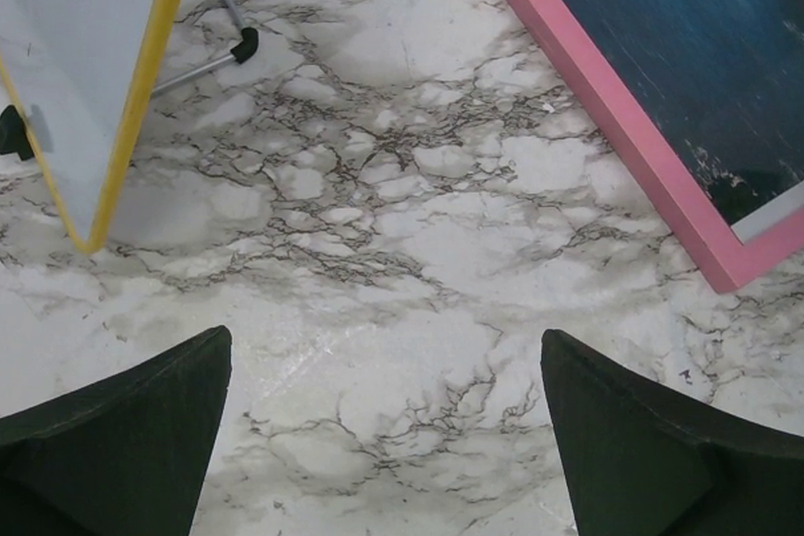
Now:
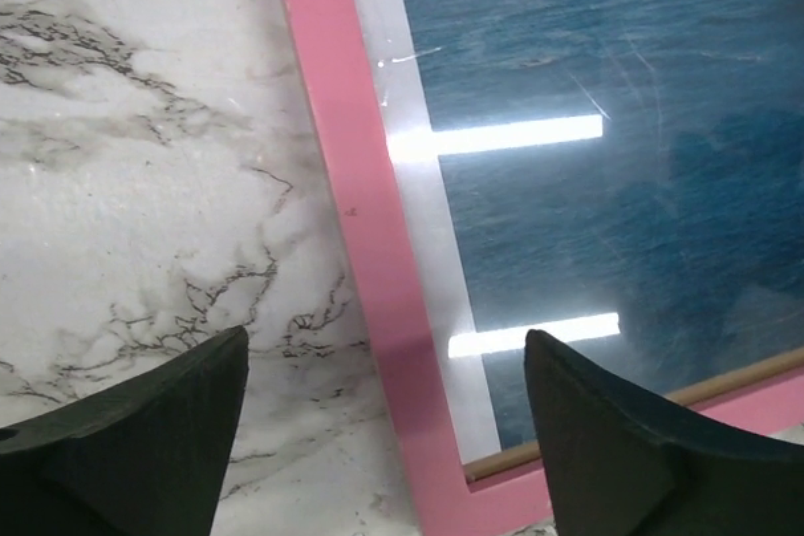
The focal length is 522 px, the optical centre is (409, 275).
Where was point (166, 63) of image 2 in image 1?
[438, 271]
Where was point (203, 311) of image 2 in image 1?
[455, 403]
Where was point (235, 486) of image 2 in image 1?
[474, 519]
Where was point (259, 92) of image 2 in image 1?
[484, 283]
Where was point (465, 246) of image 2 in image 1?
hidden
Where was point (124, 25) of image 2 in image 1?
[418, 255]
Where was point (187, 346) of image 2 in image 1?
[447, 425]
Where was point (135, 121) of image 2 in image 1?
[423, 300]
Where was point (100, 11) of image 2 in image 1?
[408, 249]
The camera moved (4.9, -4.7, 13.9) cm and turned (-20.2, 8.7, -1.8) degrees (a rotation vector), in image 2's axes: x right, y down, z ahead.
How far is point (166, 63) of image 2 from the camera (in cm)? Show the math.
In image 1: (438, 271)
Lens distortion: small
With the camera's turn undone = (438, 271) rotated by (20.2, -8.7, 1.8) degrees = (360, 77)
Shift in x = 360 - 166 = 194 px
Pixels from centre = 360 - 409 = -49 px
Depth = (focal length * move right - pixels from centre * move ahead) / shift = (522 * 4.9 - (-49) * 13.9) / 194 = (2557.8 - (-681.1)) / 194 = 3238.9 / 194 = 16.7 cm
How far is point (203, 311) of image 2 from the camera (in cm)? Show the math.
In image 1: (455, 403)
Lens distortion: small
With the camera's turn undone = (455, 403) rotated by (20.2, -8.7, 1.8) degrees = (374, 216)
Shift in x = 374 - 203 = 171 px
Pixels from centre = 374 - 409 = -35 px
Depth = (focal length * move right - pixels from centre * move ahead) / shift = (522 * 4.9 - (-35) * 13.9) / 171 = (2557.8 - (-486.5)) / 171 = 3044.3 / 171 = 17.8 cm
